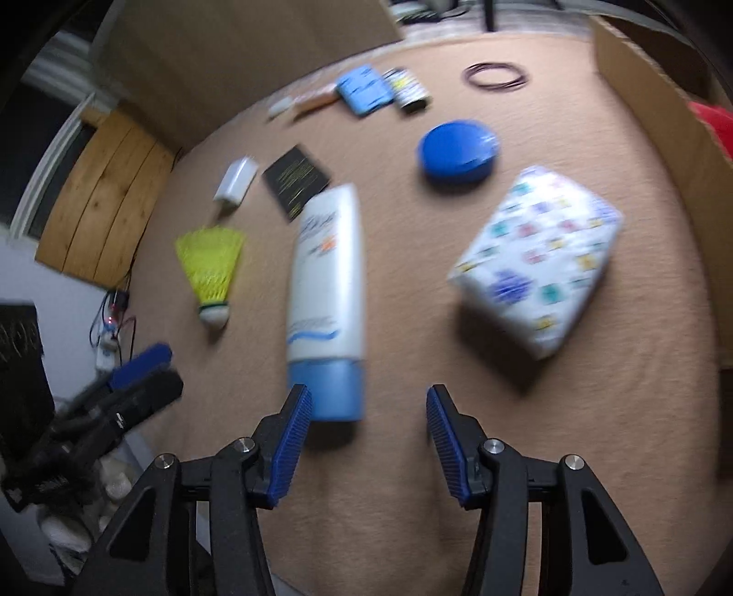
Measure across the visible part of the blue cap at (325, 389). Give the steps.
True size ≈ 2.9 cm
Endpoints: (325, 359), (325, 420)
Size in the image = 420 − 359 = 61 px
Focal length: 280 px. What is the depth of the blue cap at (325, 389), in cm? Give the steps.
Depth = focal length × true size / size in the image = 280 × 2.9 / 61 = 13.3 cm
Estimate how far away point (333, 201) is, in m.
0.166
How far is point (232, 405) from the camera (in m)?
0.200
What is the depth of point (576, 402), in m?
0.098
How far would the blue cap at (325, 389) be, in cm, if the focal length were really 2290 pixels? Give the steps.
Depth = focal length × true size / size in the image = 2290 × 2.9 / 61 = 108.9 cm
